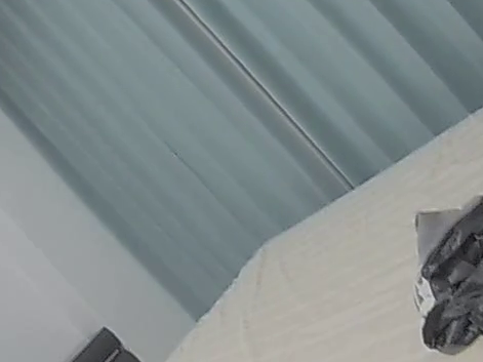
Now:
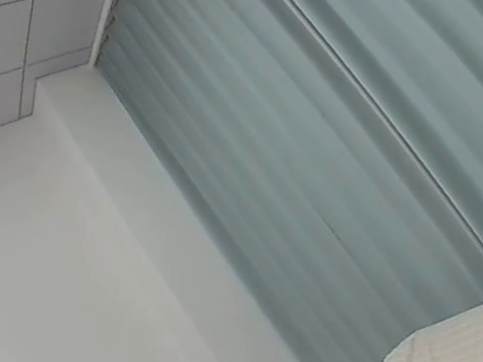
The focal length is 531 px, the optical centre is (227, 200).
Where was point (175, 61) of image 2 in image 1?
[4, 2]
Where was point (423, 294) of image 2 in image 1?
[271, 206]
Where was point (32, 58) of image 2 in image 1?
out of view
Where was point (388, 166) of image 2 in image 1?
[223, 85]
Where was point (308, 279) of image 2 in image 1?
[161, 207]
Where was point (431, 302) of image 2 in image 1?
[279, 212]
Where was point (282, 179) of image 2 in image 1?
[123, 111]
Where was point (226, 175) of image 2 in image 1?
[67, 114]
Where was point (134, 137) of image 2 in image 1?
out of view
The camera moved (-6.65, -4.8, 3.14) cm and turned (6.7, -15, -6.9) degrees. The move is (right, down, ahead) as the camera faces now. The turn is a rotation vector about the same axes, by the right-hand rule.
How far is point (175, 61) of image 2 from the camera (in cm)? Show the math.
Same point in image 1: (4, 2)
Lens distortion: too large to triangulate
Estimated depth ≈ 301.7 cm
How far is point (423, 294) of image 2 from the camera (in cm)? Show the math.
Same point in image 1: (271, 206)
Lens distortion: too large to triangulate
Estimated depth ≈ 229.9 cm
